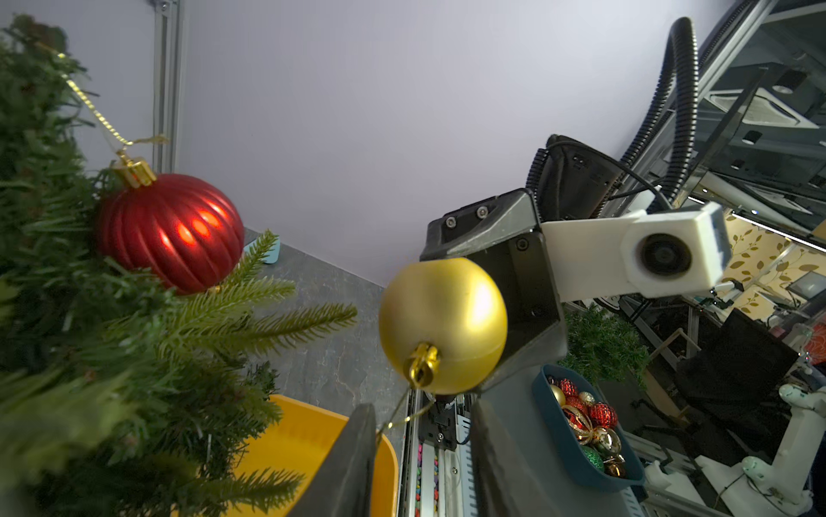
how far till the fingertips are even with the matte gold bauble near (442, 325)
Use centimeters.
1.7 centimeters
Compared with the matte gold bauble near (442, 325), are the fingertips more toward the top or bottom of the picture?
bottom
